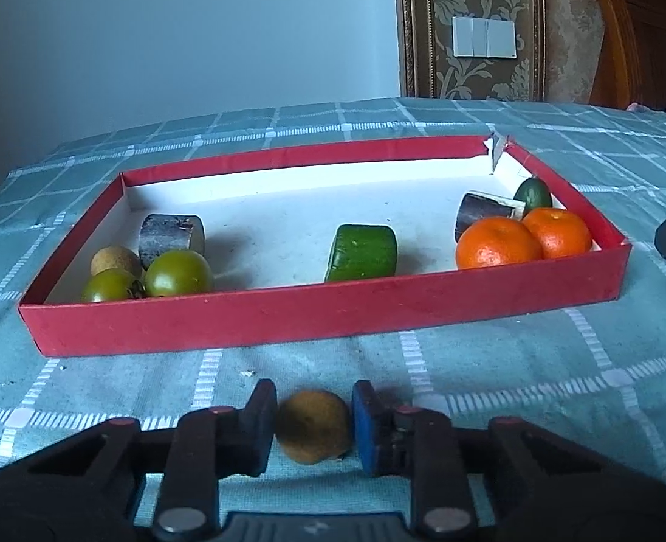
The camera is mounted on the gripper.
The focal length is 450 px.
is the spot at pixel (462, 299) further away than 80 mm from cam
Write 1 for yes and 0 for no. 1
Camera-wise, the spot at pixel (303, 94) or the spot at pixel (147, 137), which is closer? The spot at pixel (147, 137)
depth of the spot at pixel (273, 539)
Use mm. 56 mm
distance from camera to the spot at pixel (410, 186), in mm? 351 mm
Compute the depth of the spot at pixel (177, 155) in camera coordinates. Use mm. 496 mm
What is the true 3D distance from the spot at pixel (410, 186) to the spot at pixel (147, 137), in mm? 422 mm
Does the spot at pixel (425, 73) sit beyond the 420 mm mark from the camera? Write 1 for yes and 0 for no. 1
